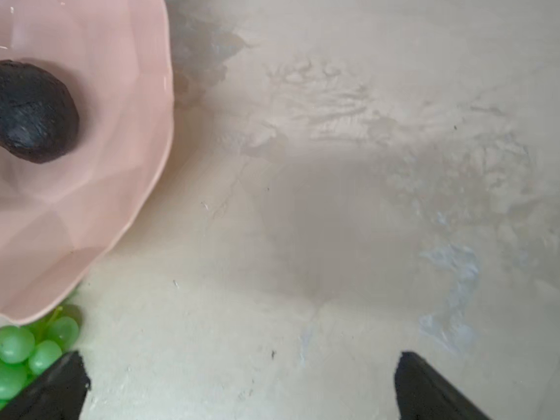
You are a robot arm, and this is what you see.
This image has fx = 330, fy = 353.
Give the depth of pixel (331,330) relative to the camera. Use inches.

Depth: 8 in.

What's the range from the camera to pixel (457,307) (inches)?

It's about 8 in away.

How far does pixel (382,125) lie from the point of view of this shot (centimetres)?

It's roughly 24 cm from the lens.

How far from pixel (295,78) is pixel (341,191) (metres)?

~0.09 m

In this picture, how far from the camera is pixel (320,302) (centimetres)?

Pixel (320,302) sits about 22 cm away.

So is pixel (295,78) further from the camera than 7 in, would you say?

Yes

